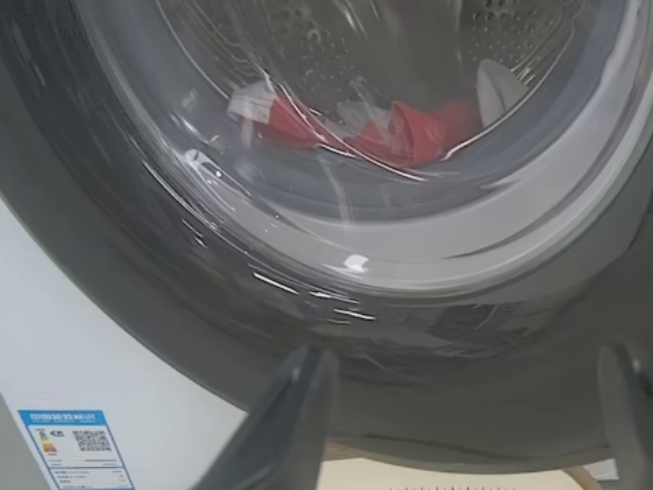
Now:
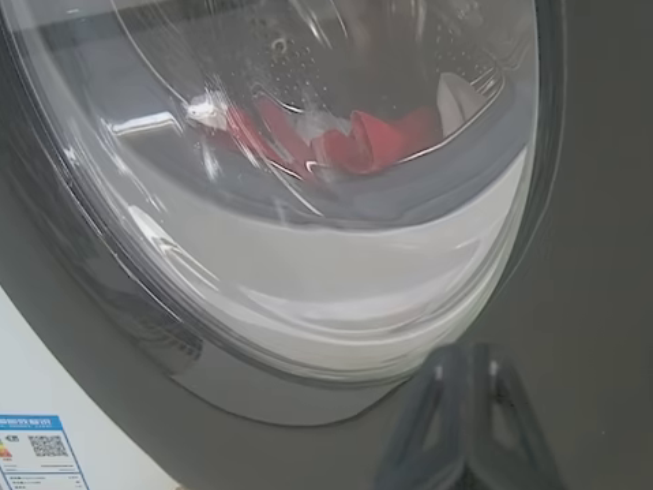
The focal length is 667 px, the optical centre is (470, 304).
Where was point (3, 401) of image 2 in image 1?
[49, 397]
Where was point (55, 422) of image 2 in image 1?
[99, 417]
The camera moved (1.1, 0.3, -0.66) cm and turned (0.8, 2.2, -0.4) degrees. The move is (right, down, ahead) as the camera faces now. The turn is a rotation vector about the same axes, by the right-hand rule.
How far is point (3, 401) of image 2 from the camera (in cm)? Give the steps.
In image 1: (49, 397)
Lens distortion: too large to triangulate
Depth ≈ 52.6 cm
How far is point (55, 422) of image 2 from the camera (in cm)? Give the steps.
In image 1: (99, 417)
Lens distortion: too large to triangulate
Depth ≈ 54.4 cm
